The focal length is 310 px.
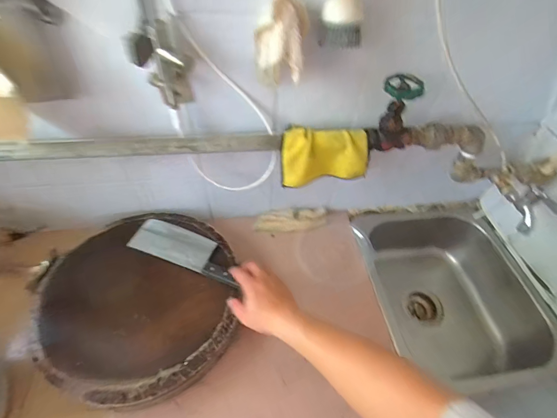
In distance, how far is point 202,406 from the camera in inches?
20.50

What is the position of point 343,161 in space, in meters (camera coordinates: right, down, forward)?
(0.118, -0.087, 0.561)

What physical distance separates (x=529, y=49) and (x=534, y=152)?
224 millimetres

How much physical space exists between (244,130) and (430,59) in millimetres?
338

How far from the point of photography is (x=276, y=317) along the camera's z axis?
461 mm

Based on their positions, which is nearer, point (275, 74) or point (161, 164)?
point (275, 74)

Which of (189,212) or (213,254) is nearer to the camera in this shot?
(213,254)

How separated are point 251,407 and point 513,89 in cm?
75.1

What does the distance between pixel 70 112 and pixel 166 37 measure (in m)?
0.22

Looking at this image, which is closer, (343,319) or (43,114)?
(43,114)

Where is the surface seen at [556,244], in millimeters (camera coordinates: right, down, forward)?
(562, 73, 619)

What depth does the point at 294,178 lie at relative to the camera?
1.830 ft

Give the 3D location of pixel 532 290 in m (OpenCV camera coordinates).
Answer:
(0.558, 0.178, 0.671)

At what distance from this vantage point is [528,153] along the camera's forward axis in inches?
25.12

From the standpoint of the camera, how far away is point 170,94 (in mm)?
476

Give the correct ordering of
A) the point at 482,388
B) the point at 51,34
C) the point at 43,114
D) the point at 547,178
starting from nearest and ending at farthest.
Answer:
the point at 51,34 < the point at 43,114 < the point at 547,178 < the point at 482,388

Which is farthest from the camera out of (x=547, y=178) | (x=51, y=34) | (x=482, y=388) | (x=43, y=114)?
(x=482, y=388)

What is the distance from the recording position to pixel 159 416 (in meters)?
0.55

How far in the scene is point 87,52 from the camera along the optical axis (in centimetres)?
43.5

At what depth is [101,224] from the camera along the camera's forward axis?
0.68 m

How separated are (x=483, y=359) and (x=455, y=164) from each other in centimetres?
48.8

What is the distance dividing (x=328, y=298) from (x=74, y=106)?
57.9 centimetres

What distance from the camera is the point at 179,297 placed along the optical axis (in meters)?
0.61
